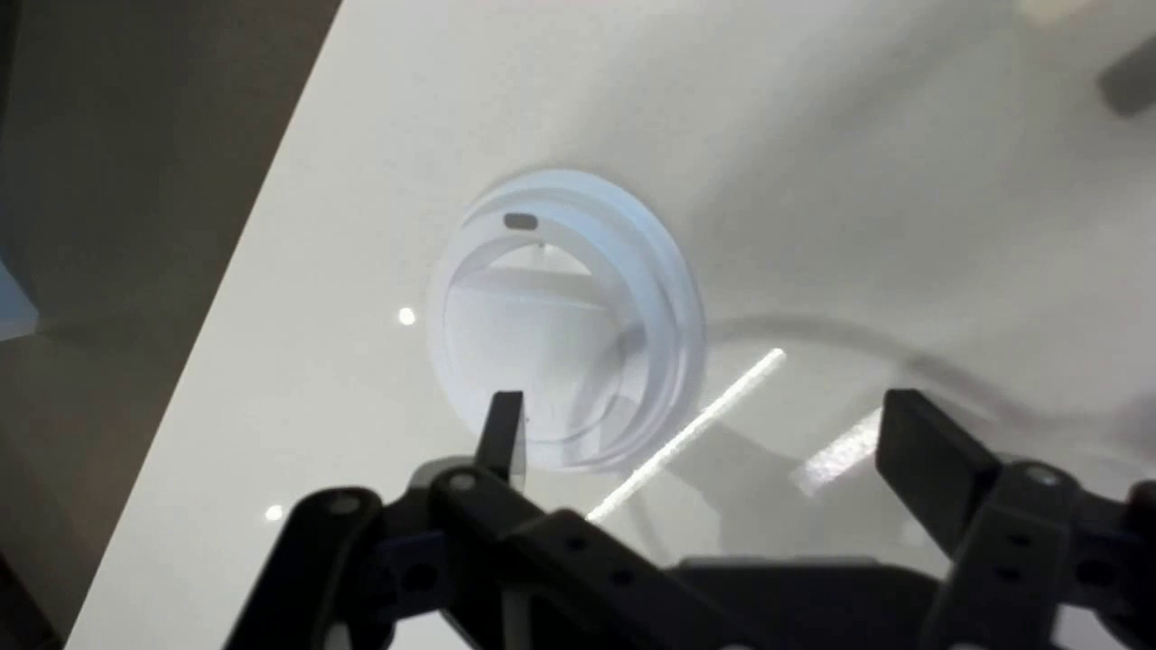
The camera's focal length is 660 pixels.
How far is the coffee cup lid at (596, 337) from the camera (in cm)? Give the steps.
Real size ≈ 8.7 cm
Edges: (448, 252), (697, 395)
Size in the image = √((697 − 448)² + (395 − 252)²) = 287 px
Distance = focal length × real size ÷ size in the image = 660 × 8.7 ÷ 287 = 20.0 cm
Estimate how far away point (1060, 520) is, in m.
0.098
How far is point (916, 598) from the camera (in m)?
0.088
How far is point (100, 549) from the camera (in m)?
2.426
